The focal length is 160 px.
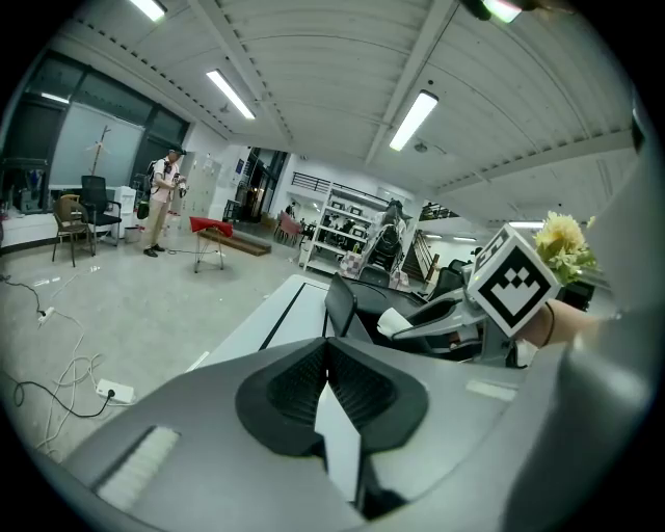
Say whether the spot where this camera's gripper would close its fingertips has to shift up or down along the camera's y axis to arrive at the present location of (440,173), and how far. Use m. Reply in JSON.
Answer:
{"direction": "up", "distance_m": 1.964}

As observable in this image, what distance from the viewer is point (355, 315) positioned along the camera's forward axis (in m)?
0.225

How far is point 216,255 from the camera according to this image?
240.4 cm

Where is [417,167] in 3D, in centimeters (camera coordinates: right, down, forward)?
(187.4, -208.2, 280.7)

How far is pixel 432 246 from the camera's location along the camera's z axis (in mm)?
4870

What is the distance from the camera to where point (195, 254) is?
2.061 m

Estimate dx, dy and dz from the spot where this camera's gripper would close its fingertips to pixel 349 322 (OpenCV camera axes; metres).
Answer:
(0.022, 0.036, 0.120)

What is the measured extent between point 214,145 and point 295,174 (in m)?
2.408

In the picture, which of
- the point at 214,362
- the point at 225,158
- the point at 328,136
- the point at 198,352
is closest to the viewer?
the point at 214,362

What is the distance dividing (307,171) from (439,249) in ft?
16.364

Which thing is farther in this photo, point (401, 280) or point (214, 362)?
point (401, 280)

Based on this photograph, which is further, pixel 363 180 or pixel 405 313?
pixel 363 180

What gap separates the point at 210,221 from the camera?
5.248ft

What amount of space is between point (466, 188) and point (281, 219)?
15.662 feet

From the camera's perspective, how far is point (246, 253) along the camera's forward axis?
3073mm

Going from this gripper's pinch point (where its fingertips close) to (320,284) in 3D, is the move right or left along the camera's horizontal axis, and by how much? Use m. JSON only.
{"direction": "left", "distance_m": 0.038}

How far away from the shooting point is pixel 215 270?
6.324ft

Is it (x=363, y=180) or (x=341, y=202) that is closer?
(x=341, y=202)

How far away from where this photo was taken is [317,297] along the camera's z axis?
1.264 feet

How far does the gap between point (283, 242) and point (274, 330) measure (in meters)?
5.086

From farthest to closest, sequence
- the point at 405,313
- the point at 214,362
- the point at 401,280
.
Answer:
the point at 401,280 → the point at 405,313 → the point at 214,362

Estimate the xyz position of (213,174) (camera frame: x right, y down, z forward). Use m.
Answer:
(-2.778, -2.156, 2.916)

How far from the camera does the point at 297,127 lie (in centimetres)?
262.1

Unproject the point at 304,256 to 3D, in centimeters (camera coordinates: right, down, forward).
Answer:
(-57.1, -18.4, 350.9)

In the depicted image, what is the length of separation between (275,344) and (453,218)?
579.6cm

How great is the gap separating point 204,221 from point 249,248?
155.8 centimetres

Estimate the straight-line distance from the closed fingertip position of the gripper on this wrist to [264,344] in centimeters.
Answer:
13.2
